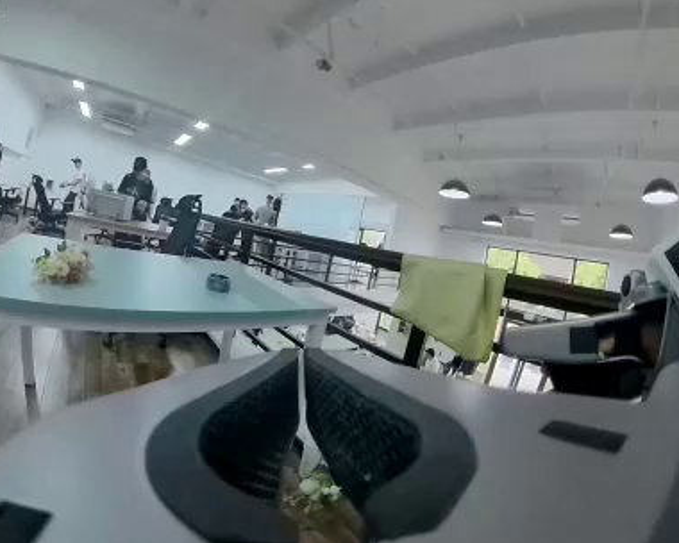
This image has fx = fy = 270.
How far back is the point at 213,249 relative to the point at 74,61, as seen by the camera?
Answer: 2.13 meters.
How far back is the point at 168,154 relative to the point at 233,283, as seen by the camera?
Answer: 3.92 meters.
How far back is the point at 429,142 relative to the point at 345,72, as seen by the camera?
Answer: 1.74 meters.
how far away is the point at 392,213 from the camera in this shot
Answer: 5.58 meters.
how far away is the point at 429,142 from the point at 213,249
Answer: 4.84 meters.
How distant is the point at 233,283 from the point at 74,61?
Answer: 2.98 meters.
